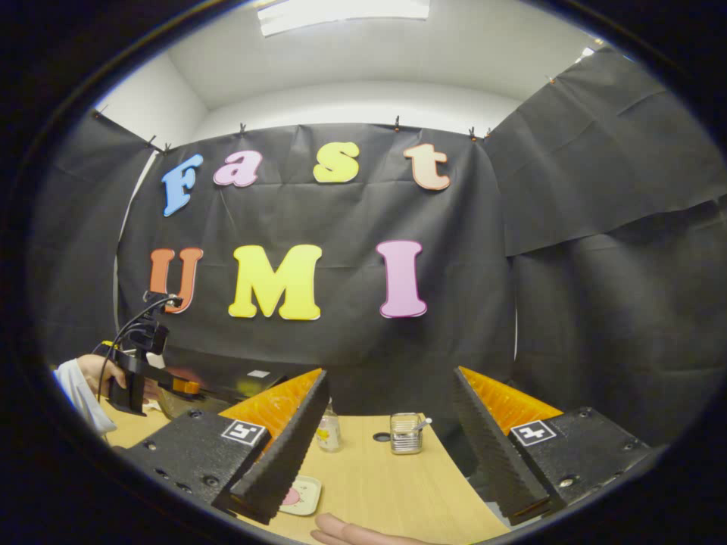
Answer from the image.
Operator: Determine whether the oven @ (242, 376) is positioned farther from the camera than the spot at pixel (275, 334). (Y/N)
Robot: N
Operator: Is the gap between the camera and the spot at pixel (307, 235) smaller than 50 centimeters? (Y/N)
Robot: N
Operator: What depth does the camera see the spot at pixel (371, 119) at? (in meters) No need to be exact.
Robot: About 1.07 meters
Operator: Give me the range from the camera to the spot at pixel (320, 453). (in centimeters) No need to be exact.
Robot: About 42 centimeters
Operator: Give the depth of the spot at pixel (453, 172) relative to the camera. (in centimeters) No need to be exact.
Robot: About 97 centimeters
